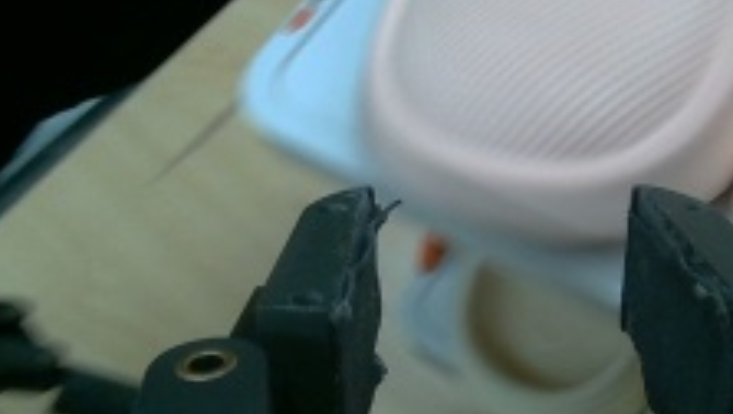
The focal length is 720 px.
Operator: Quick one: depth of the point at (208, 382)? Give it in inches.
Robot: That's 2.7 inches.
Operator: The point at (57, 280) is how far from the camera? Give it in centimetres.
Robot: Looks like 41.4 centimetres.
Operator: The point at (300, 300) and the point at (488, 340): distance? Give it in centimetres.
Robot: Estimated: 19.7 centimetres.
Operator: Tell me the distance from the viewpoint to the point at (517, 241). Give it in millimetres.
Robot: Roughly 157 millimetres from the viewpoint.
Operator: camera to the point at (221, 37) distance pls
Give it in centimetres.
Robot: It's 48.1 centimetres away.
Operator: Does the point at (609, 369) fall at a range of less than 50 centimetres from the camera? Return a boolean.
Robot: true
